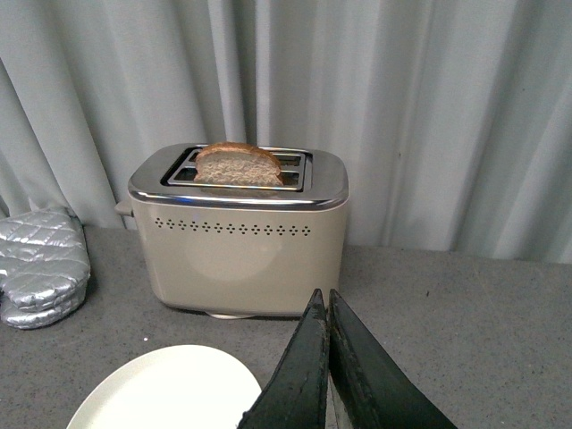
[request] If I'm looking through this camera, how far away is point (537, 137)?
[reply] 49.7 cm
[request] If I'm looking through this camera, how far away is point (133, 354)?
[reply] 41.4 cm
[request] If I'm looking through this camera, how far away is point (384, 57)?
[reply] 46.9 cm
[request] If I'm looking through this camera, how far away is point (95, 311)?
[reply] 47.1 cm
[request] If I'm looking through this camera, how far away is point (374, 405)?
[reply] 6.1 cm
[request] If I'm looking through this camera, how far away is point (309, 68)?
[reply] 52.2 cm
